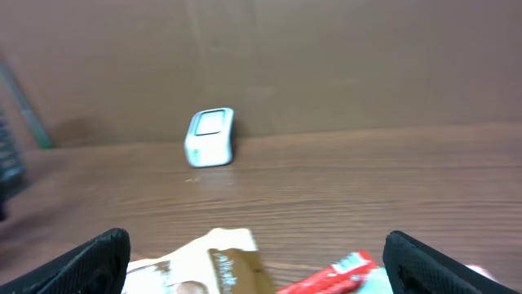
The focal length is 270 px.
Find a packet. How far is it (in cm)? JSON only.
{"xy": [214, 266], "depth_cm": 28.1}
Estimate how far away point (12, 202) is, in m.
0.581
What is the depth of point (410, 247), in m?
0.079
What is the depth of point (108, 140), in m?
0.839
